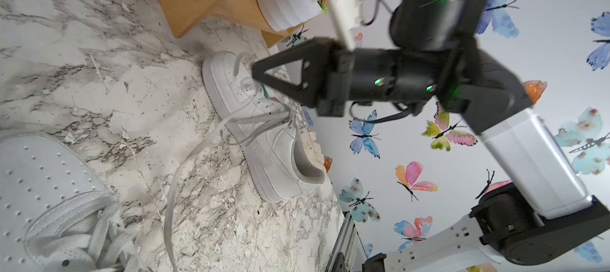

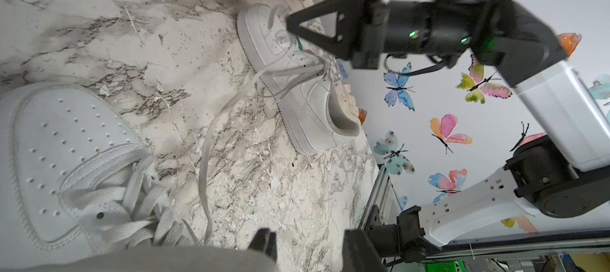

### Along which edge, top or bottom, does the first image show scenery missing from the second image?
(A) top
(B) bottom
(A)

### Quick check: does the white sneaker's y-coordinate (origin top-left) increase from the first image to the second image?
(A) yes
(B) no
(B)

